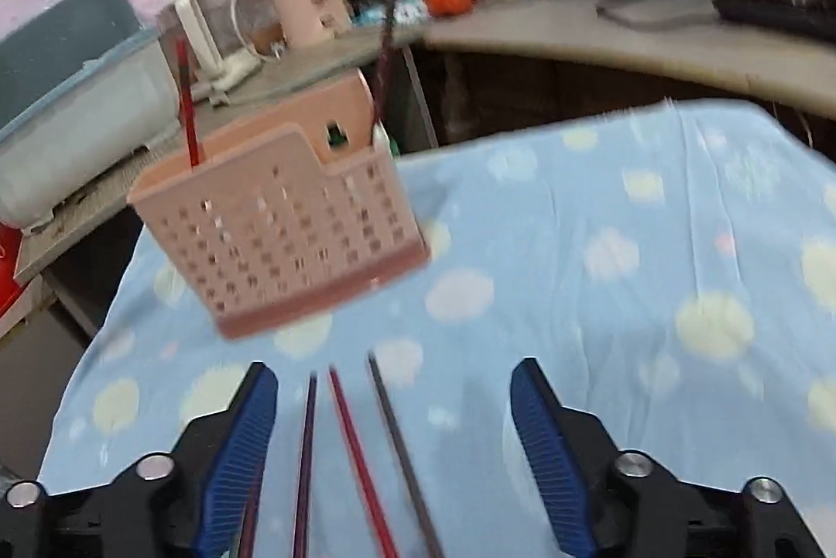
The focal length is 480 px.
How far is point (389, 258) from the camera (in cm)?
36.4
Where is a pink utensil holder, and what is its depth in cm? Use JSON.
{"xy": [280, 226], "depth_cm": 32.5}
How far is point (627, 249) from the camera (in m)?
0.31
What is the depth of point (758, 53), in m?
0.44
